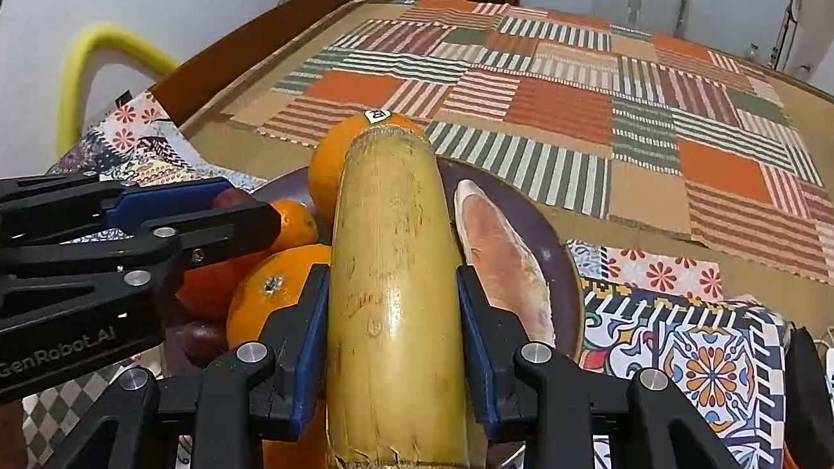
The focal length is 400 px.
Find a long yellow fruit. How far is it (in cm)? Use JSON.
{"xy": [398, 448], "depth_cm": 6.6}
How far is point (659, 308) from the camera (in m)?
0.163
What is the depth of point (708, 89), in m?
0.659
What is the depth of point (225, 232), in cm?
12.5
